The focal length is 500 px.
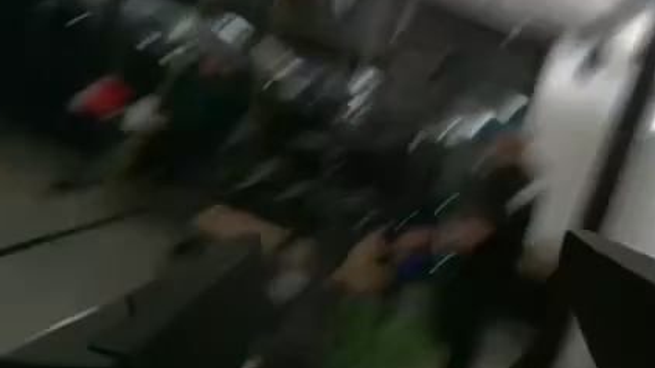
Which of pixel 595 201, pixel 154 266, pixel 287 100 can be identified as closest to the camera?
pixel 595 201

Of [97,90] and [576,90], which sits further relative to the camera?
[97,90]

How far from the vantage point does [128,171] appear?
4243 millimetres

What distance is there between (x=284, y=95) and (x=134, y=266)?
64.25 inches

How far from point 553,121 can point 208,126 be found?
265.4 cm

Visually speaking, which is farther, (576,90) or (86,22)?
(86,22)

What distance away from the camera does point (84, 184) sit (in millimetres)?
4343

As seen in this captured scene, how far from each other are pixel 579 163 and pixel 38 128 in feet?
14.048

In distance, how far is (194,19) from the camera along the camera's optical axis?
3972 millimetres

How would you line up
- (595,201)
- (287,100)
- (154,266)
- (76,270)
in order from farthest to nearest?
(287,100) → (154,266) → (76,270) → (595,201)

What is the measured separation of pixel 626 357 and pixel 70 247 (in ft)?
12.035

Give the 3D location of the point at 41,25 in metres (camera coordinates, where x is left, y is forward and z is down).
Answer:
(2.254, 4.140, -1.257)

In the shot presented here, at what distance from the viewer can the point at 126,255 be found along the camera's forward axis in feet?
11.518

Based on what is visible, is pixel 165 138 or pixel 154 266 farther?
pixel 165 138

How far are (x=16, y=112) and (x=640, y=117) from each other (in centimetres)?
469.7

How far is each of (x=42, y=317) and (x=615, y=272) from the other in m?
2.861

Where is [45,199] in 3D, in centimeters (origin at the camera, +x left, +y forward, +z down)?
(210.8, 398.9, 11.3)

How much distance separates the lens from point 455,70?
3.717m

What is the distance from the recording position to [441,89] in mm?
3750

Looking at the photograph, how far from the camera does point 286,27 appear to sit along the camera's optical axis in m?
3.897

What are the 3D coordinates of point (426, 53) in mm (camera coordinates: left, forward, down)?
(-751, 3737, -990)

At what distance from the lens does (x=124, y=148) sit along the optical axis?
421.0cm

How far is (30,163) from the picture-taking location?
4358mm
